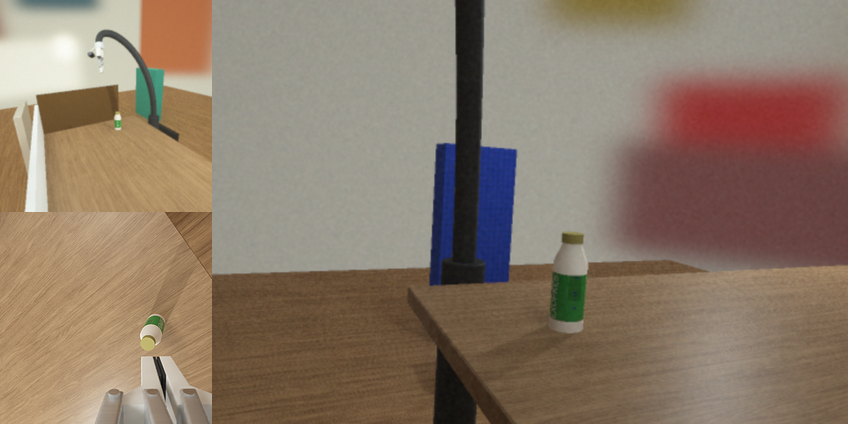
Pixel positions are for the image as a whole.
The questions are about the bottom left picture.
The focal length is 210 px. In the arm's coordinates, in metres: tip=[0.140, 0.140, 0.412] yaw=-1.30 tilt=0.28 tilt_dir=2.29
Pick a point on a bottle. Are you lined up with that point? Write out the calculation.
Bottle: pixel (152, 331)
Where the gripper would land: (179, 275)
Error right in the picture ~ -0.045 m
Error up in the picture ~ -0.104 m
Picture right, in the arm's axes = (cos(yaw), sin(yaw)) = (cos(-1.30), sin(-1.30)) = (0.267, -0.964)
Picture up, in the arm's axes = (-sin(yaw), cos(yaw)) = (0.964, 0.267)
Move = error right * picture right + error up * picture up = -0.045 * (0.267, -0.964) + (-0.104) * (0.964, 0.267) = (-0.112, 0.016) m
New position = tip + move = (0.140, 0.140) + (-0.112, 0.016) = (0.028, 0.156) m
Distance to move = sqrt((-0.112)**2 + 0.016**2) = 0.113 m
Lined up (within 0.02 m)? 0.113 >= 0.02, so no
